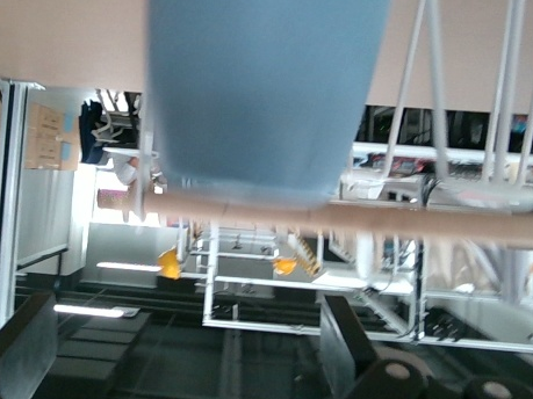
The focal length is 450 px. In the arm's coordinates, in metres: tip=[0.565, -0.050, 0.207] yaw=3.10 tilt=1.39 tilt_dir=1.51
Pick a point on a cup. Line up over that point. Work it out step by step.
Cup: pixel (271, 30)
Spot straight below the gripper: (208, 96)
Error right in the picture: about 0.022 m
Error up in the picture: about -0.004 m
Picture right, in the arm's axes = (cos(yaw), sin(yaw)) = (cos(3.10), sin(3.10)) = (-0.999, 0.042)
Picture up, in the arm's axes = (-sin(yaw), cos(yaw)) = (-0.042, -0.999)
Move = error right * picture right + error up * picture up = 0.022 * (-0.999, 0.042) + (-0.004) * (-0.042, -0.999) = (-0.022, 0.005) m
New position = tip + move = (0.565, -0.050) + (-0.022, 0.005) = (0.543, -0.045) m
Length of the move = sqrt((-0.022)^2 + 0.005^2) = 0.023 m
Already lined up (within 0.02 m)? 0.023 >= 0.02, so no
